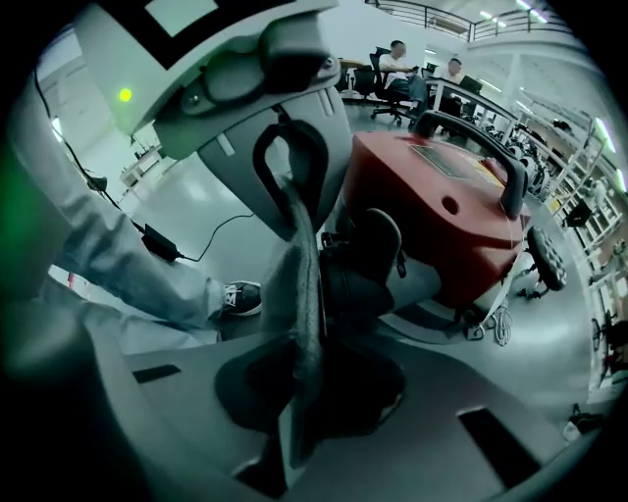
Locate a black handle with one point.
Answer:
(515, 180)

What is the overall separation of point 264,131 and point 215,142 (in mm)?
26

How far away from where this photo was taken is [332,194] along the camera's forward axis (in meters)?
0.101

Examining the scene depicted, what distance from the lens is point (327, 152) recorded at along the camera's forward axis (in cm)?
8.2

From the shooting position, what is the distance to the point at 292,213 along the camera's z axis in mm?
97

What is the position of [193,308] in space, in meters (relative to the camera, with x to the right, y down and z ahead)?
(-0.334, 0.163, 0.326)

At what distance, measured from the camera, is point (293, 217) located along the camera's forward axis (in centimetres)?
9.8

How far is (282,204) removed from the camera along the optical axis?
98 mm

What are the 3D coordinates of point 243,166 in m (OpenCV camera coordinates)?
(-0.039, -0.046, 0.070)

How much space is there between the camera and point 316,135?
0.075m

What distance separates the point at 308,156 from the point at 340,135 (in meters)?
0.027

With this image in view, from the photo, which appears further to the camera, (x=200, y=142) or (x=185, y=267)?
(x=185, y=267)

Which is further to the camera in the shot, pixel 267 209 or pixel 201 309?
pixel 201 309

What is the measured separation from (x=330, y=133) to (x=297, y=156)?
0.034 metres

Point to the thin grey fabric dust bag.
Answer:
[300,285]

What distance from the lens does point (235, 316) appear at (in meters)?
0.446

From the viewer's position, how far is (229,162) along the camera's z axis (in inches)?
2.60

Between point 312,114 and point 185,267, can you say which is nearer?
point 312,114
